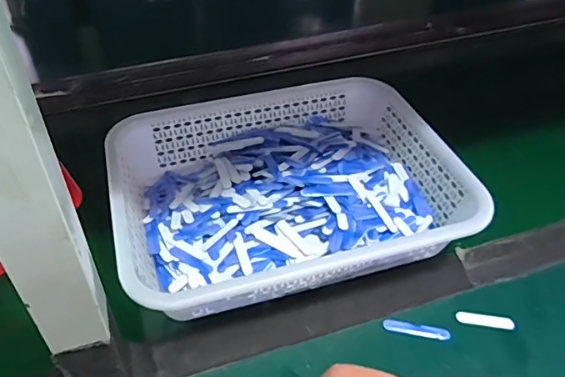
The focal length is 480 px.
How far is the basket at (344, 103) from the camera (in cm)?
53.9
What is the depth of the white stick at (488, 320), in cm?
45.9
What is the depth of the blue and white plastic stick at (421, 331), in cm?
45.3
